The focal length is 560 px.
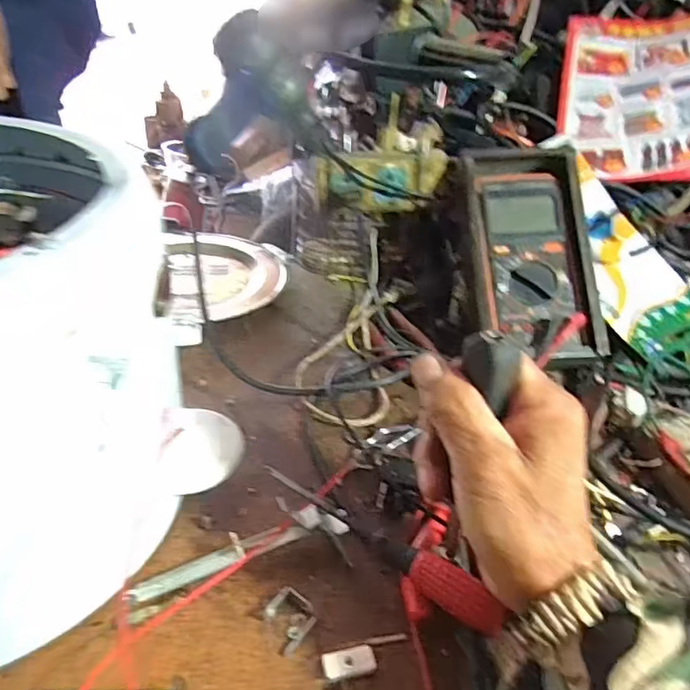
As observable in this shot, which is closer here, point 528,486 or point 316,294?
point 528,486

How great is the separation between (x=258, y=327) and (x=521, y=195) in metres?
0.28

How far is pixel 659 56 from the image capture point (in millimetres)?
661

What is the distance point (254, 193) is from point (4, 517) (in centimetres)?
168.8

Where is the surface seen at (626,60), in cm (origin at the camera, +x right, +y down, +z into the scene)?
(33.9, -34.3, 66.9)

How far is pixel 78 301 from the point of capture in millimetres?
224

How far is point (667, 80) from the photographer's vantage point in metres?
0.64

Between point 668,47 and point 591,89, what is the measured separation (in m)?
0.11

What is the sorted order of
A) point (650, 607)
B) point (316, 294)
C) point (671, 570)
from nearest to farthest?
point (650, 607) → point (671, 570) → point (316, 294)

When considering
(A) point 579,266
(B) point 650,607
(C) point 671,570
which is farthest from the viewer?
(A) point 579,266

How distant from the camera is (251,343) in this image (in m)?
0.51

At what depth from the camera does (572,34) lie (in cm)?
69.9

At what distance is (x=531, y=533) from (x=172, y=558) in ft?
0.71

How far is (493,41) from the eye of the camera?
719 millimetres

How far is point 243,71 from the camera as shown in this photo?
474 millimetres

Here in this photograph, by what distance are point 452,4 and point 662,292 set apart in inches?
18.18

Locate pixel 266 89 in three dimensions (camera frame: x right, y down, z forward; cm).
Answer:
(-7.1, -23.0, 50.1)

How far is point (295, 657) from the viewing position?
0.30 meters

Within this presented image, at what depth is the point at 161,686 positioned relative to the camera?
0.28 m

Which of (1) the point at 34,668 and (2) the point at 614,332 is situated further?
(2) the point at 614,332

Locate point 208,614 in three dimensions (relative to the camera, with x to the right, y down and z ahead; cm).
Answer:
(-7.6, 15.1, 31.0)

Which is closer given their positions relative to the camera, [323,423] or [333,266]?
[323,423]

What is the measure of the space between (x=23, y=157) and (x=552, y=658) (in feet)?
1.35
